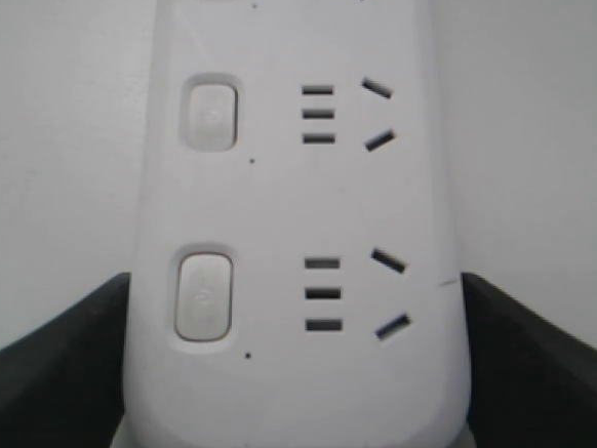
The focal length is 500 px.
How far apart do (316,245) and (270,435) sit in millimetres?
39

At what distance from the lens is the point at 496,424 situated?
0.102 m

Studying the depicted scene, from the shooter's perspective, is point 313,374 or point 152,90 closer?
point 313,374

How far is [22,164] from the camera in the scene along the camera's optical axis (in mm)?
139

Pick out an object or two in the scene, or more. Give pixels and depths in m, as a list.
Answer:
- power strip (296,281): 0.109 m

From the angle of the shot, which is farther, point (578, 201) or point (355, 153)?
point (578, 201)

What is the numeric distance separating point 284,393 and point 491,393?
1.62 inches

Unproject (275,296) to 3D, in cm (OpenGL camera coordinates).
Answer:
(-0.5, -1.5, -10.8)

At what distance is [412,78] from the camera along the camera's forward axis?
0.411 ft

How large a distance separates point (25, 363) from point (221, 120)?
6.6 centimetres

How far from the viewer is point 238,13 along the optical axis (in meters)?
0.129

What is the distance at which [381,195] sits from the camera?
0.115 m

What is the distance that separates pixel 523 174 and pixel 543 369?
76 mm

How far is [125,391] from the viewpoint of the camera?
0.344 feet

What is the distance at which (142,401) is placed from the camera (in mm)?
102

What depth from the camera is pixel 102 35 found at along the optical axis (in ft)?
0.495

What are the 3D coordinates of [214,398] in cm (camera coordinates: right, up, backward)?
(-1.6, -3.4, -10.2)

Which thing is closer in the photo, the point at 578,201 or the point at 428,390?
the point at 428,390
